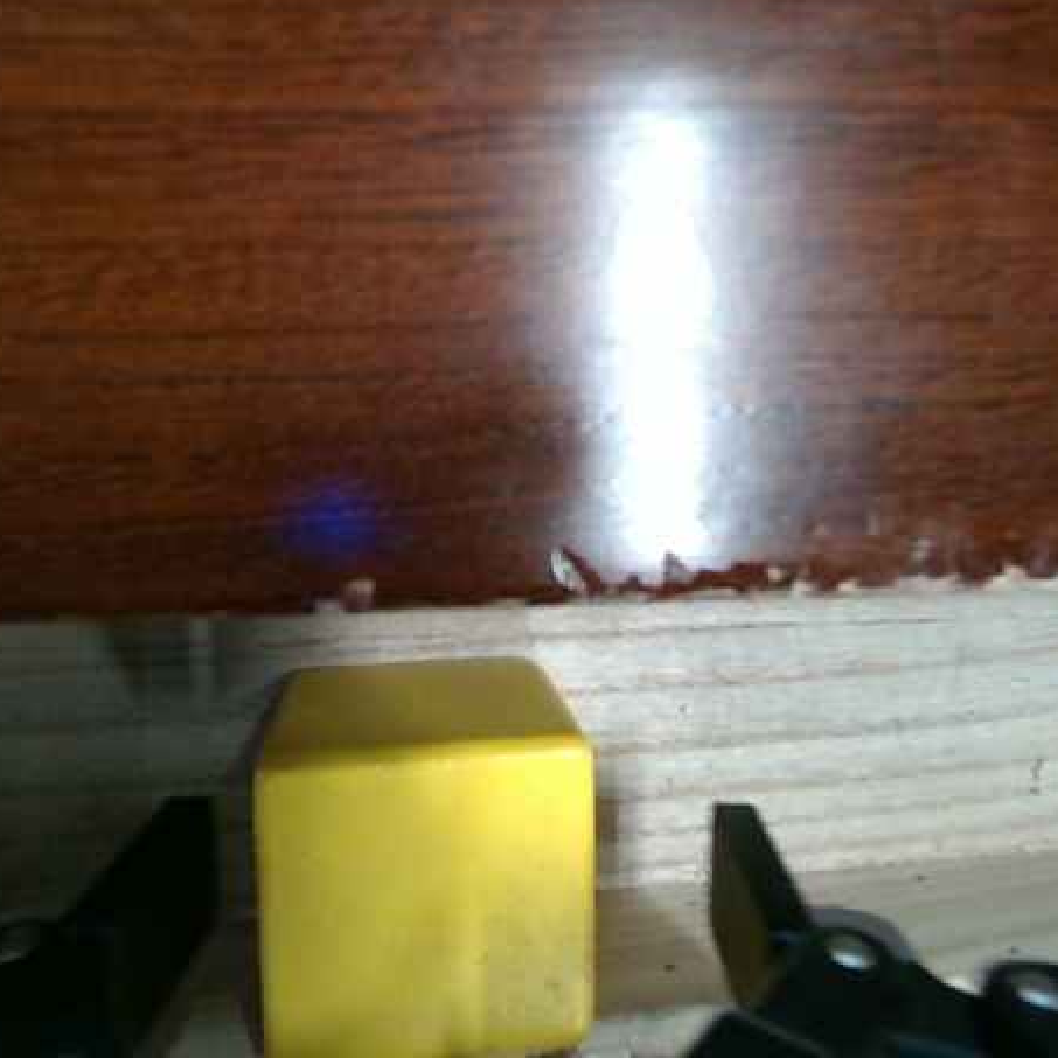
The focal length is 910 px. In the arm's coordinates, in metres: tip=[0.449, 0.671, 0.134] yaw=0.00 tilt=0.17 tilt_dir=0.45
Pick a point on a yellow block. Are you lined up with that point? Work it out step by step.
Yellow block: pixel (423, 790)
Spot straight below the gripper: (471, 830)
Gap right in the picture: about -0.010 m
Gap up in the picture: about 0.018 m
Picture right, in the arm's axes = (cos(yaw), sin(yaw)) = (cos(0.00), sin(0.00)) = (1.000, 0.000)
Picture up, in the arm's axes = (-sin(yaw), cos(yaw)) = (0.000, 1.000)
Move = gap right * picture right + gap up * picture up = -0.010 * (1.000, 0.000) + 0.018 * (0.000, 1.000) = (-0.010, 0.018) m
Target = tip + move = (0.449, 0.671) + (-0.010, 0.018) = (0.439, 0.689) m
Length of the move = sqrt((-0.010)^2 + 0.018^2) = 0.021 m
Lined up (within 0.02 m)? 0.021 >= 0.02, so no
